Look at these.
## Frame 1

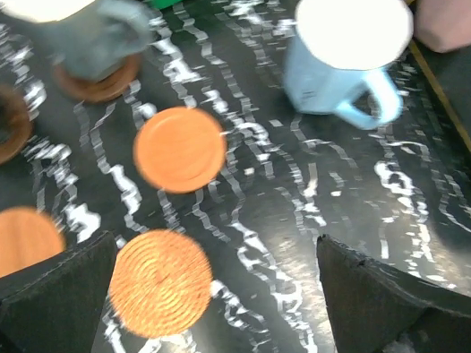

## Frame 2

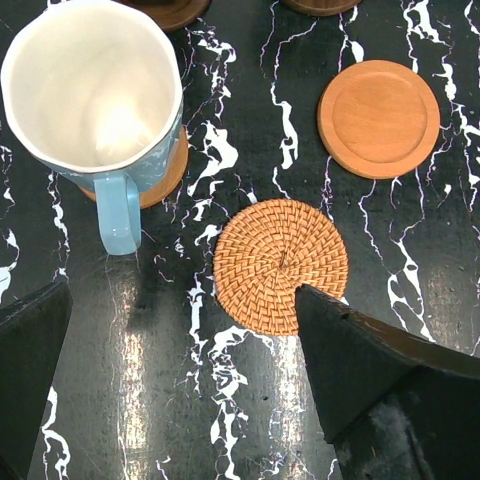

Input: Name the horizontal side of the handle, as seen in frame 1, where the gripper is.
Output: Left
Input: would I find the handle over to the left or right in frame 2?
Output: Left
